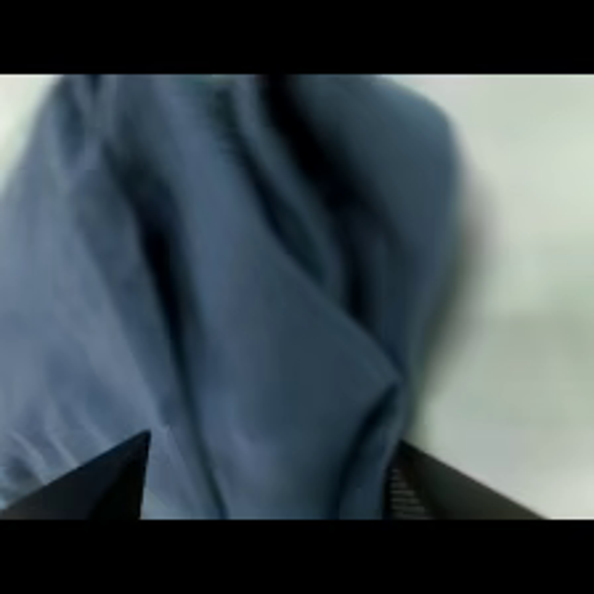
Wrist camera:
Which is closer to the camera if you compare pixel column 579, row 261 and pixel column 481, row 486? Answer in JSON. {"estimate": "pixel column 579, row 261"}
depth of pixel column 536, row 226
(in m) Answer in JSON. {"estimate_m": 0.125}
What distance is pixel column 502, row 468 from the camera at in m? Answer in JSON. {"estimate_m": 0.151}
